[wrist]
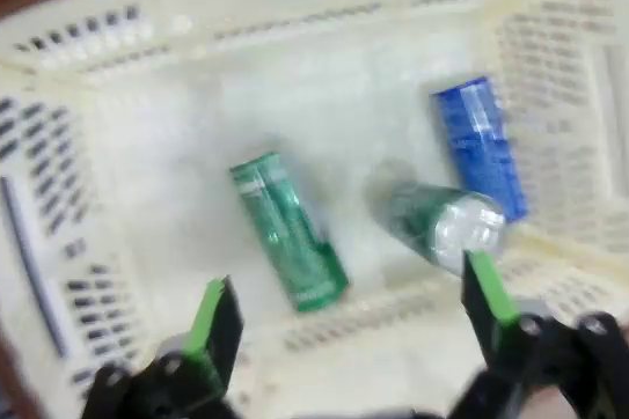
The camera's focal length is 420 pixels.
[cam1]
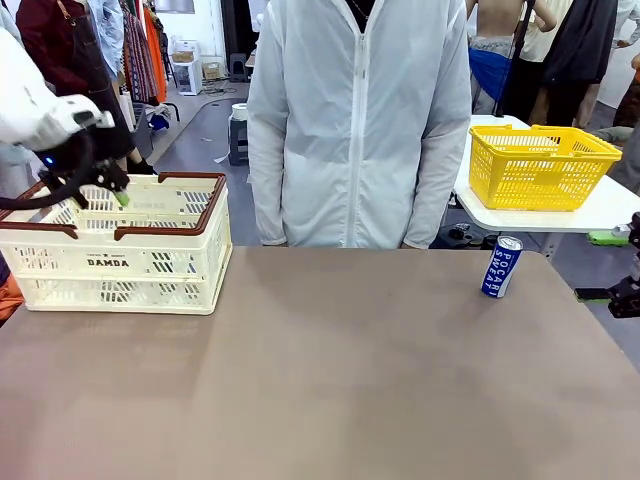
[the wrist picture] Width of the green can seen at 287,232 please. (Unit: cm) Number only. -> 4.2
